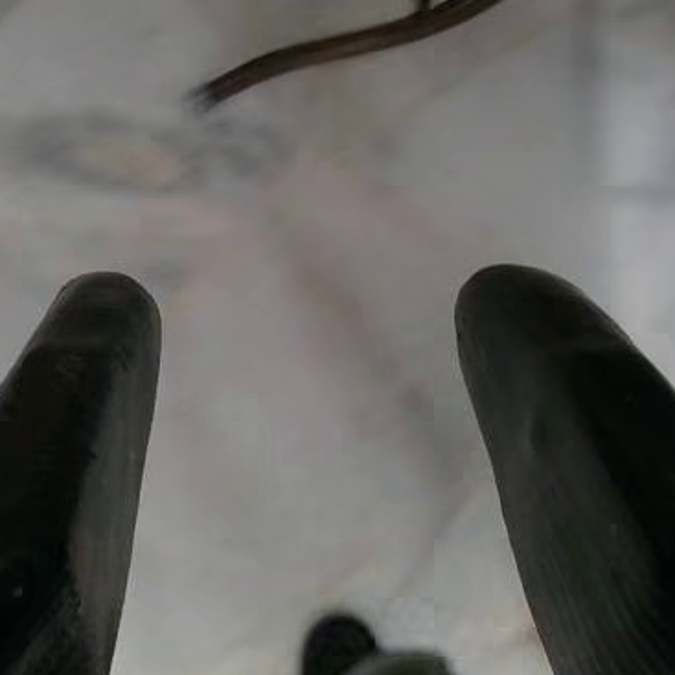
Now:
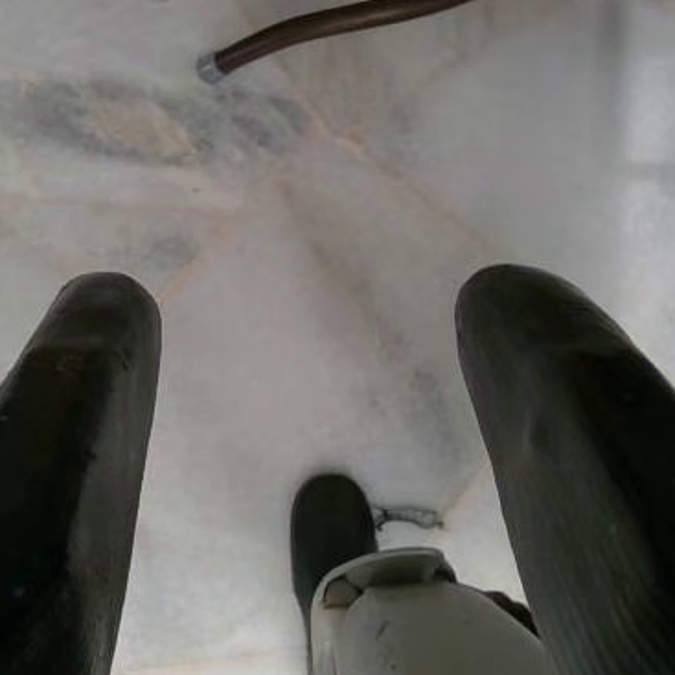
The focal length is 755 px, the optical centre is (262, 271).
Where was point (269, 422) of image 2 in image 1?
[263, 445]
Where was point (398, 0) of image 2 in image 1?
[379, 30]
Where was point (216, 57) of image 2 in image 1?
[205, 89]
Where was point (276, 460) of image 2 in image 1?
[271, 484]
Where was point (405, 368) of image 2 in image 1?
[397, 389]
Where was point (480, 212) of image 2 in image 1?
[466, 234]
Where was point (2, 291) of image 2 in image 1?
out of view
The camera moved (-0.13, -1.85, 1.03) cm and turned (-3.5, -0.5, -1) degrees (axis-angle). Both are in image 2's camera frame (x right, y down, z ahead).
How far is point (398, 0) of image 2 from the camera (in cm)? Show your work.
In image 1: (379, 30)
Lens distortion: small
Without the rotation = (379, 30) rotated by (3.5, 0.5, 1) degrees = (393, -20)
Parallax in y = -20 − 0 = -20 px
Pixels from centre = -20 − 271 = -291 px
Depth = (focal length × move down − pixels from centre × move ahead) ÷ parallax = (755 × (-1.85) − (-291) × 1.03) ÷ (-20) = (-1396.75 − (-299.73)) ÷ (-20) = -1097.02 ÷ (-20) = 54.9 cm
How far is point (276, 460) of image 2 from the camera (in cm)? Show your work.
In image 1: (271, 484)
Lens distortion: small
Without the rotation = (271, 484) rotated by (3.5, 0.5, 1) degrees = (274, 435)
Parallax in y = 435 − 460 = -25 px
Pixels from centre = 435 − 271 = 164 px
Depth = (focal length × move down − pixels from centre × move ahead) ÷ parallax = (755 × (-1.85) − 164 × 1.03) ÷ (-25) = (-1396.75 − 168.92) ÷ (-25) = -1565.67 ÷ (-25) = 62.6 cm
